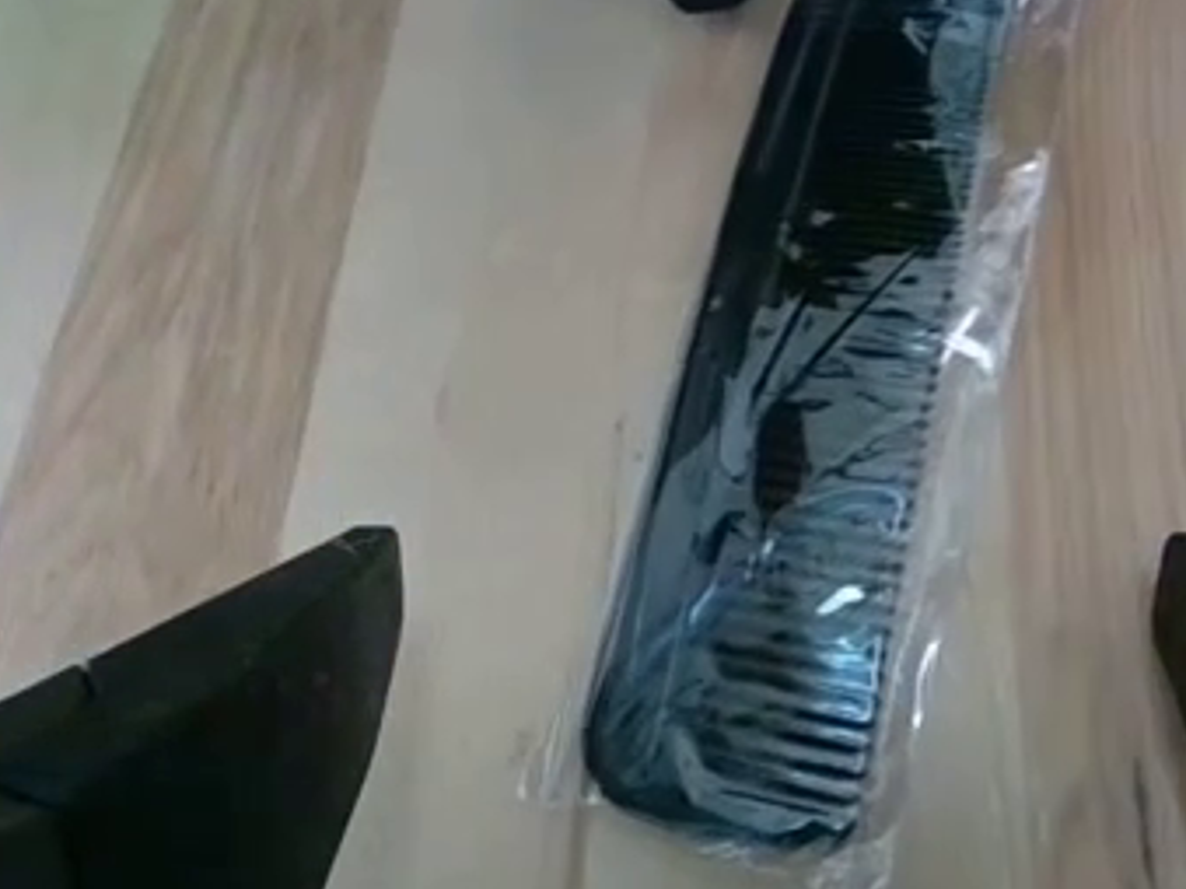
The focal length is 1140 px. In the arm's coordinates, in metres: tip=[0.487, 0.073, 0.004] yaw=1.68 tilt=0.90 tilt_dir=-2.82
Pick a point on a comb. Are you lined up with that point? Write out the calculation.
Comb: pixel (834, 379)
Where the gripper would land if it went straight down: (807, 616)
Offset right in the picture: about 0.005 m
Offset up in the picture: about 0.027 m
Picture right, in the arm's axes = (cos(yaw), sin(yaw)) = (cos(1.68), sin(1.68)) = (-0.109, 0.994)
Picture up, in the arm's axes = (-sin(yaw), cos(yaw)) = (-0.994, -0.109)
Move = offset right * picture right + offset up * picture up = 0.005 * (-0.109, 0.994) + 0.027 * (-0.994, -0.109) = (-0.027, 0.002) m
New position = tip + move = (0.487, 0.073) + (-0.027, 0.002) = (0.460, 0.075) m
Distance to move = sqrt((-0.027)^2 + 0.002^2) = 0.027 m
Lined up (within 0.02 m)? 0.027 >= 0.02, so no
